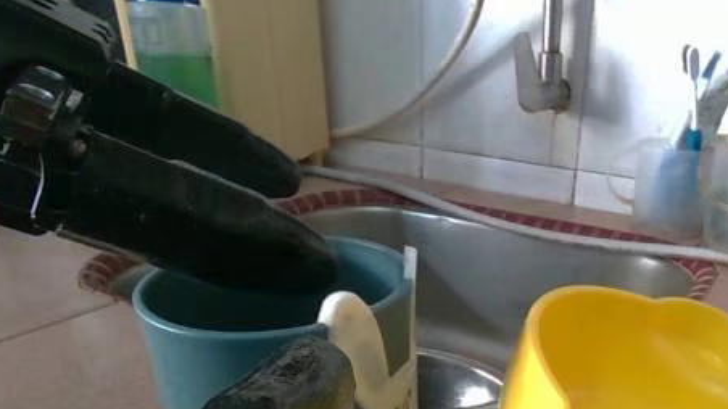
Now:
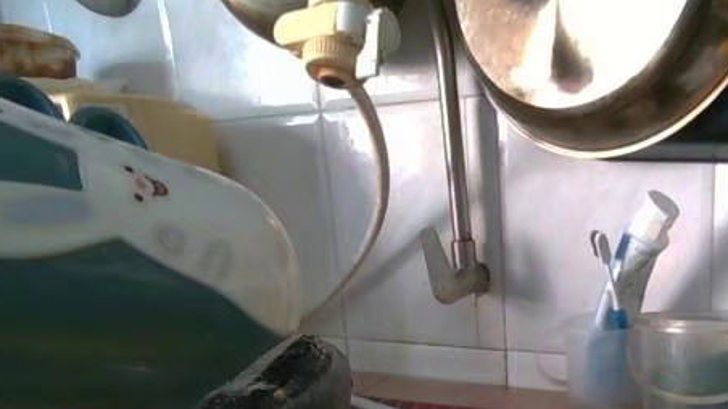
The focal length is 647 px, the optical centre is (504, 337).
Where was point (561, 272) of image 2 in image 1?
[641, 95]
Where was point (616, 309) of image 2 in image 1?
[693, 130]
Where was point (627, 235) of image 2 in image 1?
[718, 54]
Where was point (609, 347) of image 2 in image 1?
[680, 166]
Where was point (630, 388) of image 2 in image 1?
[693, 209]
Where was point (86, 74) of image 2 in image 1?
out of view
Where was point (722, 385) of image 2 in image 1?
out of view
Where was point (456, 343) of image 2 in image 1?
[529, 159]
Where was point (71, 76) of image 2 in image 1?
out of view
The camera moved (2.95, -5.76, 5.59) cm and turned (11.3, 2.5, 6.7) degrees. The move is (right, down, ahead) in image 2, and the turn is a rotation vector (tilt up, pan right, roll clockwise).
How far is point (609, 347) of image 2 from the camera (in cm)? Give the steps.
Match in image 1: (680, 166)
Lens distortion: small
Corrected for the turn = (680, 166) rotated by (-11.3, -2.5, -6.7) degrees = (632, 281)
Shift in y = 281 - 347 = -66 px
Pixels from centre = 281 - 337 = -56 px
Depth = (focal length * move down - pixels from centre * move ahead) / shift = (647 * (-5.76) - (-56) * 5.59) / (-66) = (-3726.72 - (-313.04)) / (-66) = -3413.68 / (-66) = 51.7 cm
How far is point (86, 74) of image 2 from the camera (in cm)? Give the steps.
Match in image 1: out of view, so can't triangulate
Depth ~ 74.0 cm
